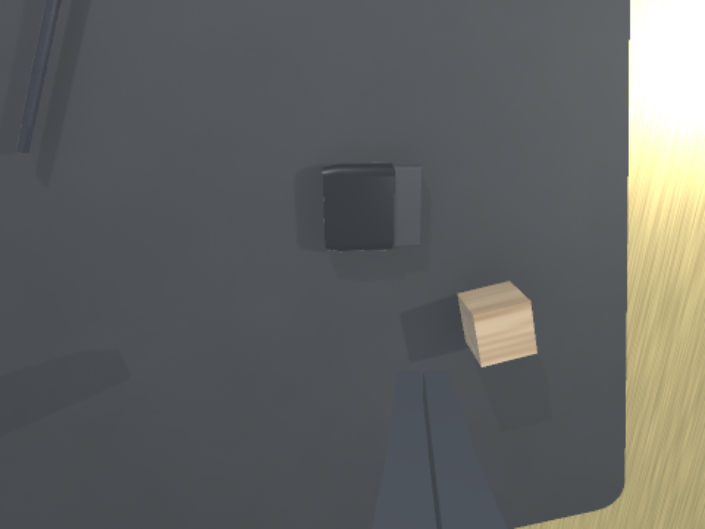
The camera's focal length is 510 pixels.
Input: What's the camera's distance to the cube seen at column 498, row 324 (centimeters)? Just the number.
Output: 21.4
Input: What's the camera's distance to the spot at pixel column 558, row 250 (centimeters)? Just the number.
Output: 23.3
Input: What's the camera's distance to the spot at pixel column 604, row 166 (centimeters)? Just the number.
Output: 22.2
Input: What's the camera's distance to the spot at pixel column 212, row 343 (centimeters)? Just the number.
Output: 23.6
Input: What's the camera's distance to the spot at pixel column 585, row 16 (centimeters)? Just the number.
Output: 20.3
Input: What's the camera's distance to the spot at pixel column 53, row 194 (centimeters)? Just the number.
Output: 21.2
